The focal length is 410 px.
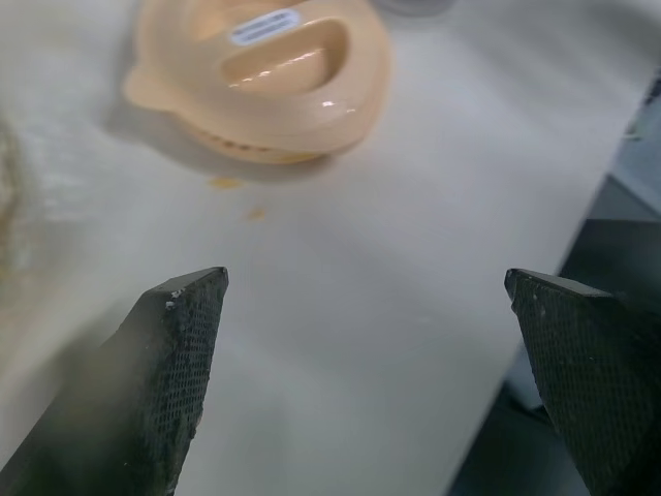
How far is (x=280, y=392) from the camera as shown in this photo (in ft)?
0.519

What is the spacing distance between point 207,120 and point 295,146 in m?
0.041

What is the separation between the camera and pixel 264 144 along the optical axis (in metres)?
0.185

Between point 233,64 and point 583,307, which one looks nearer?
point 583,307

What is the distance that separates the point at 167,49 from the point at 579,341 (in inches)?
8.06

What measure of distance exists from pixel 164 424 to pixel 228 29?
0.636 ft

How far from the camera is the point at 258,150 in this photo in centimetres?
19.0

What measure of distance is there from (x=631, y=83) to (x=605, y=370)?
29.7cm

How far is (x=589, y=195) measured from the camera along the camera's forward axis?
0.234 metres

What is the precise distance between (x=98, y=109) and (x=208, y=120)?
0.204ft

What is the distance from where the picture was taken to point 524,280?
3.63 inches

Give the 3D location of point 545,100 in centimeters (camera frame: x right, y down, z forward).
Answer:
(13.4, -9.4, 25.4)

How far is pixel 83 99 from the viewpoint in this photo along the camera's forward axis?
0.200 meters

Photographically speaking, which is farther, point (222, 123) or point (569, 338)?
point (222, 123)

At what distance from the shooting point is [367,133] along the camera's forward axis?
201mm

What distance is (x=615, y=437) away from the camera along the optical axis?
63mm

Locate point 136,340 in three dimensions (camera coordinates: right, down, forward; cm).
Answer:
(-2.9, 1.4, 6.1)

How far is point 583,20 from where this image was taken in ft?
0.955

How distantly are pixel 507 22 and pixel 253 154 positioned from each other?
20.9cm

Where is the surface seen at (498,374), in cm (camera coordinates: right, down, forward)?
(7.5, 5.6, 18.4)

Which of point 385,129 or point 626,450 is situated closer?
point 626,450
